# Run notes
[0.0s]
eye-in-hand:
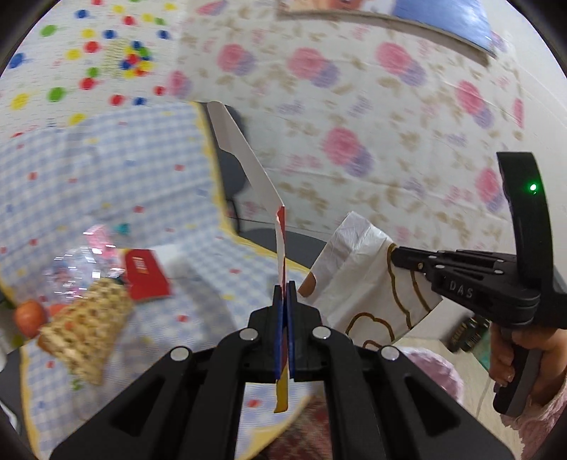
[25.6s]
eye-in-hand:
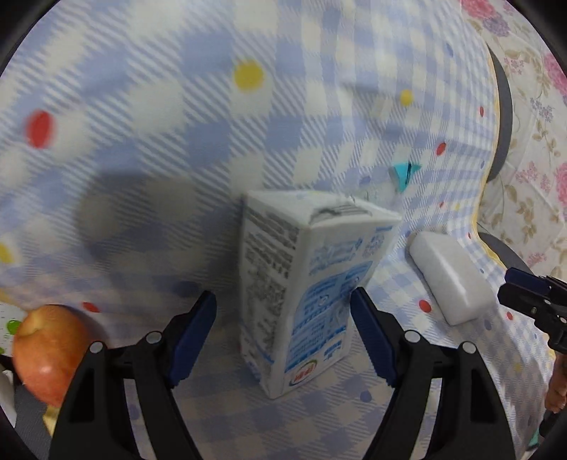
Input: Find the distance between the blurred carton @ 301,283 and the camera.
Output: about 7.3 centimetres
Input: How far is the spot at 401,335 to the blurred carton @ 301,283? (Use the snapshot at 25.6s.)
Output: about 4.6 centimetres
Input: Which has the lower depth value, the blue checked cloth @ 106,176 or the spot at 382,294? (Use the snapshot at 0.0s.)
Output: the spot at 382,294
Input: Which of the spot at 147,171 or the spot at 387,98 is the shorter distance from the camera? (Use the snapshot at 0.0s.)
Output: the spot at 147,171
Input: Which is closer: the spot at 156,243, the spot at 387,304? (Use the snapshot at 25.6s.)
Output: the spot at 156,243
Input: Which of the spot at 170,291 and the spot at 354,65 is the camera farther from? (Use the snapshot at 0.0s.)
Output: the spot at 354,65
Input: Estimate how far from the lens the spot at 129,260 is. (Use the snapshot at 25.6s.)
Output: about 8.5 centimetres
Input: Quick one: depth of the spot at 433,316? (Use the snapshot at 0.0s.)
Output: about 68.4 centimetres
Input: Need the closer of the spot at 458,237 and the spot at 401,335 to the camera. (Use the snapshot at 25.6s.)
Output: the spot at 401,335
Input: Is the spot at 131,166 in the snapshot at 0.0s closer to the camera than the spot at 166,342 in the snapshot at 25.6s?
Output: no
